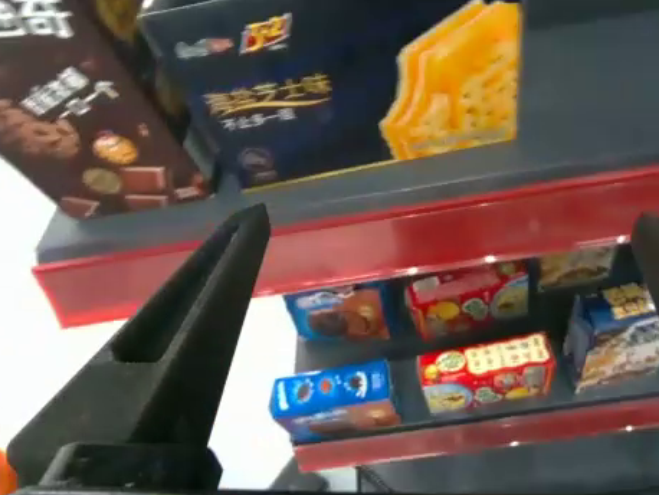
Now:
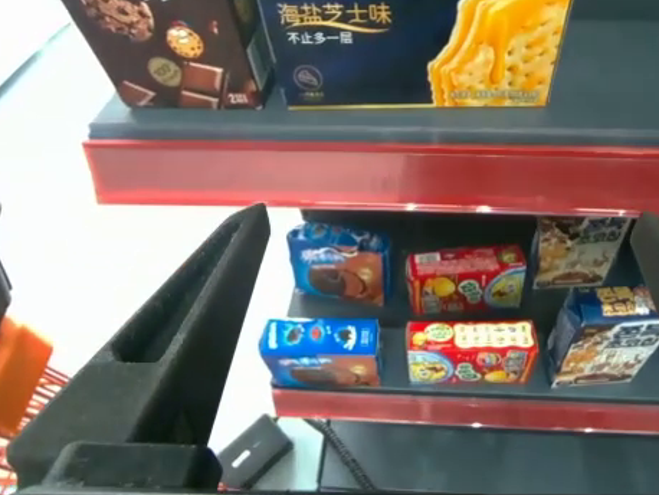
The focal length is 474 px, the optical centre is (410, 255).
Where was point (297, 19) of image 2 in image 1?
[228, 106]
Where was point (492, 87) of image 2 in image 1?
[454, 131]
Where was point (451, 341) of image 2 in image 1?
[464, 369]
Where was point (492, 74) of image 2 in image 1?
[452, 119]
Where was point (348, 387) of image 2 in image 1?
[370, 431]
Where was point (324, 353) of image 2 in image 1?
[337, 405]
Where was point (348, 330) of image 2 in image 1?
[358, 376]
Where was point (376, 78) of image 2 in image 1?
[328, 147]
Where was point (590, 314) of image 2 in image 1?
[601, 320]
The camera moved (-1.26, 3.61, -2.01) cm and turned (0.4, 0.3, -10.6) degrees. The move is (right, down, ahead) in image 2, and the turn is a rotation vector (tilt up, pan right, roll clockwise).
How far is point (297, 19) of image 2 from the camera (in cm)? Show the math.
Same point in image 1: (228, 106)
Lens distortion: small
Without the rotation = (228, 106) rotated by (-0.4, -0.3, 10.6) degrees = (256, 78)
Shift in y = 78 - 19 = 59 px
Pixels from centre = 78 - 255 = -177 px
Depth = (focal length * move down - pixels from centre * move ahead) / shift = (474 * 3.61 - (-177) * (-2.01)) / 59 = (1711.14 - 355.77) / 59 = 1355.37 / 59 = 23.0 cm
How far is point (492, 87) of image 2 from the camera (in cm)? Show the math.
Same point in image 1: (454, 131)
Lens distortion: small
Without the rotation = (454, 131) rotated by (-0.4, -0.3, 10.6) degrees = (473, 145)
Shift in y = 145 - 87 = 58 px
Pixels from centre = 145 - 255 = -110 px
Depth = (focal length * move down - pixels from centre * move ahead) / shift = (474 * 3.61 - (-110) * (-2.01)) / 58 = (1711.14 - 221.1) / 58 = 1490.04 / 58 = 25.7 cm
